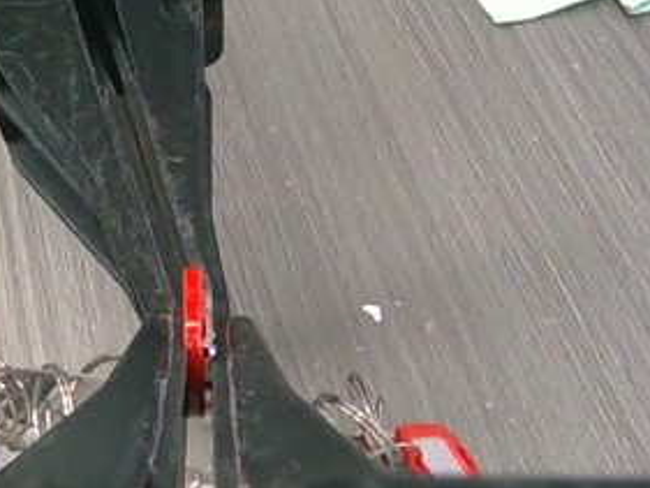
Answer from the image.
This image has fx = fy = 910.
The estimated depth of point (521, 95) from the camera is 50.2cm.
The estimated depth of point (308, 244) from the camera is 46.1cm.
The estimated depth of point (77, 294) from the camera is 44.5cm.
The estimated depth of point (473, 15) from the camera is 52.7cm.
The estimated depth of point (10, 424) from the camera is 41.0cm.
The estimated depth of point (151, 225) from the camera is 17.9cm.
